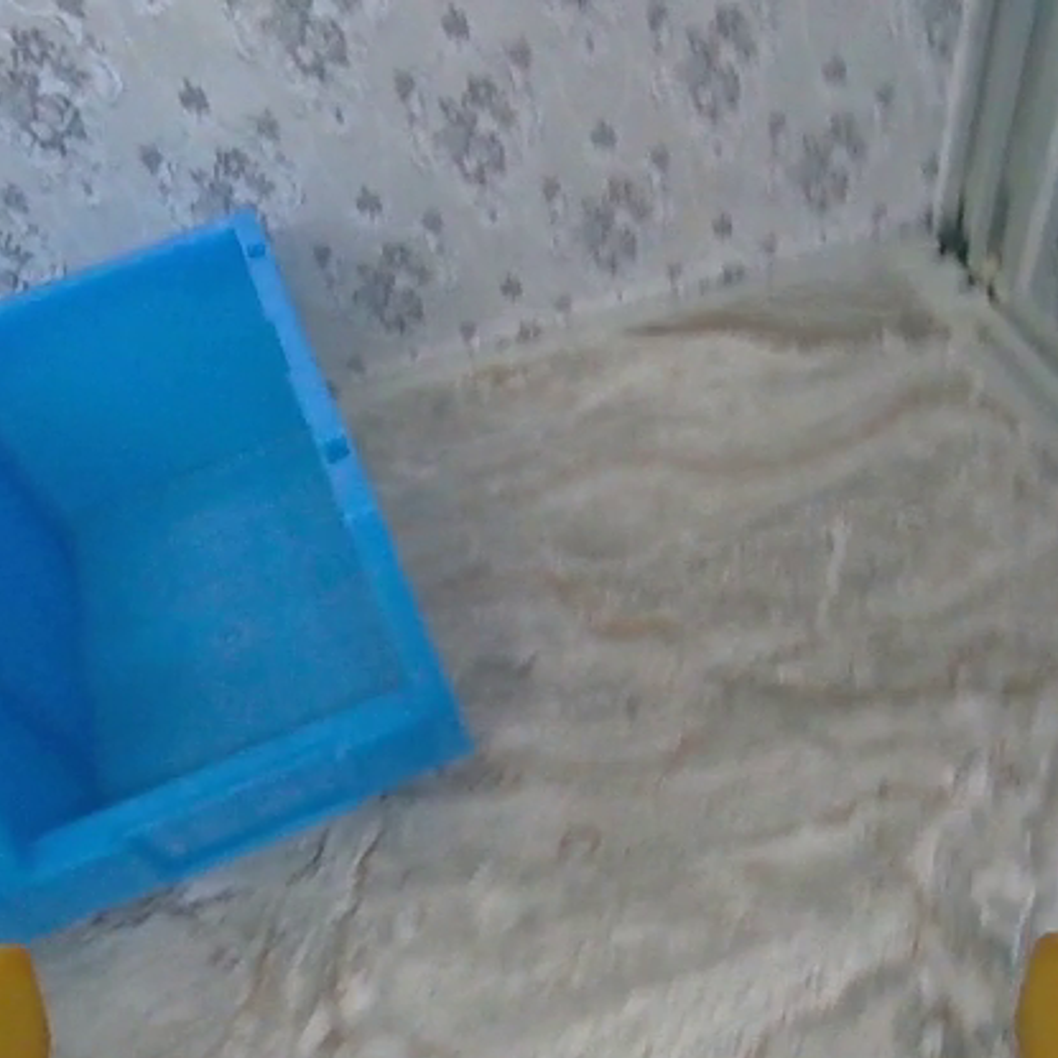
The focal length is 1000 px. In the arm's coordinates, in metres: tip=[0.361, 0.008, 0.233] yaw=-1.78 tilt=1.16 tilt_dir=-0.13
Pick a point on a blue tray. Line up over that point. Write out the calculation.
Blue tray: pixel (65, 630)
Where the gripper would land: below the image
Offset right in the image ≈ -0.237 m
Offset up in the image ≈ 0.239 m
Image right, in the arm's axes = (cos(yaw), sin(yaw)) = (cos(-1.78), sin(-1.78)) = (-0.208, -0.978)
Image up, in the arm's axes = (-sin(yaw), cos(yaw)) = (0.978, -0.208)
Move = offset right × image right + offset up × image up = -0.237 × (-0.208, -0.978) + 0.239 × (0.978, -0.208) = (0.283, 0.182) m
New position = tip + move = (0.361, 0.008) + (0.283, 0.182) = (0.644, 0.190) m
Distance to move = √(0.283² + 0.182²) = 0.336 m
Lined up before moving (within 0.02 m)? 0.336 ≥ 0.02, so no
